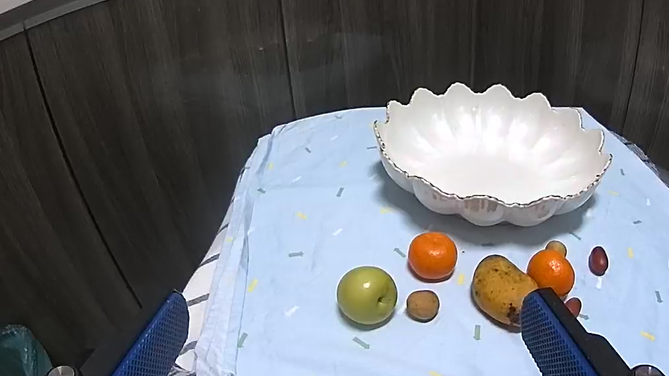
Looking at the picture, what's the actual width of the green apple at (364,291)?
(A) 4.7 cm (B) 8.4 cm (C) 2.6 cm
A
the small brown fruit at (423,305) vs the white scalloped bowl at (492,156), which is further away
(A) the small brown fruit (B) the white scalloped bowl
B
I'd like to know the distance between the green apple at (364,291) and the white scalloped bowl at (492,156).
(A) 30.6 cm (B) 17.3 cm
A
